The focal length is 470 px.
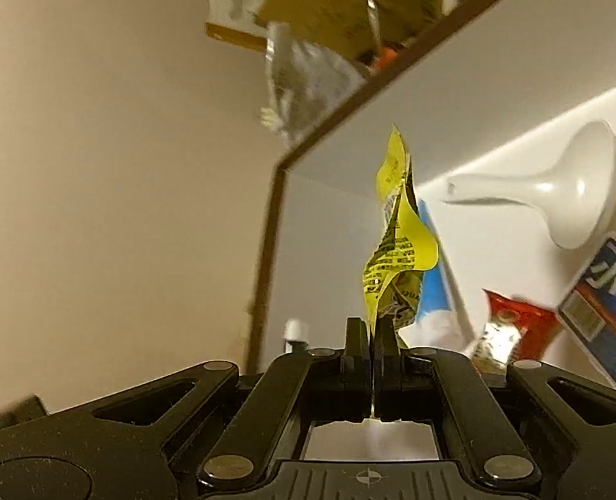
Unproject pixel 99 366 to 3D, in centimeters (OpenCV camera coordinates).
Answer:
(-70.3, 39.4, 144.8)

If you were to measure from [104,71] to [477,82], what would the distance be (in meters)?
1.480

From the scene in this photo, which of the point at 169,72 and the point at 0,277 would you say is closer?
the point at 0,277

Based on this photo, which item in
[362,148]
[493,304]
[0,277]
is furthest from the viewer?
[0,277]

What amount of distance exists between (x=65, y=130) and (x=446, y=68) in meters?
1.454

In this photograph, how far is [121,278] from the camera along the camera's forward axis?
1.479m

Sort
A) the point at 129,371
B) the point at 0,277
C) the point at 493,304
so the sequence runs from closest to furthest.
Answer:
the point at 493,304
the point at 0,277
the point at 129,371

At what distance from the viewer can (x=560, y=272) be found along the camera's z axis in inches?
10.11

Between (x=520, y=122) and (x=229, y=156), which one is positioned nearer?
(x=520, y=122)

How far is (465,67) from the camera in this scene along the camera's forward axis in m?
0.244

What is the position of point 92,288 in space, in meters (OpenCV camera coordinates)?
(-0.707, 0.133, 1.441)

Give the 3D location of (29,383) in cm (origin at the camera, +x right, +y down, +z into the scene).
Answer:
(-93.6, 45.4, 134.2)

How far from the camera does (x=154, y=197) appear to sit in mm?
1510

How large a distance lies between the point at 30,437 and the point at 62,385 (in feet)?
5.254

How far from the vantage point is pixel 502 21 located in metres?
0.203

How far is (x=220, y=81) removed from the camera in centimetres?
156.9

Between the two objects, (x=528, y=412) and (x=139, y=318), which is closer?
(x=528, y=412)

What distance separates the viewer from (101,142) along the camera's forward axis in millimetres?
1427

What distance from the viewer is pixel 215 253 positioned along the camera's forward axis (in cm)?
160.1

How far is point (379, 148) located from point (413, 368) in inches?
10.79

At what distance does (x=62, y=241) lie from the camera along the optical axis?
54.90 inches

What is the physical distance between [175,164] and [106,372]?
0.732m

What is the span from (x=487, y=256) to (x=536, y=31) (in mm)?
166
